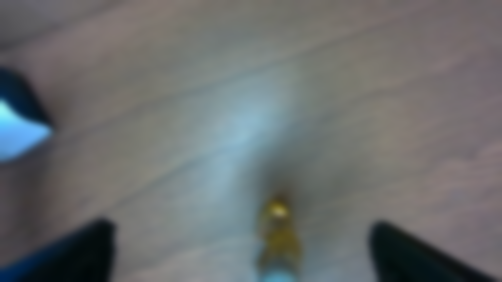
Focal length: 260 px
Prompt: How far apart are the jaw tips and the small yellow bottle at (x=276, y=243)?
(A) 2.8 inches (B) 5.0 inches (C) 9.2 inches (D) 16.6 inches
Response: (B)

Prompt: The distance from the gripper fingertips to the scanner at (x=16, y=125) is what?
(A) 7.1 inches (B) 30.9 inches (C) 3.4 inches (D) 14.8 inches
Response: (D)

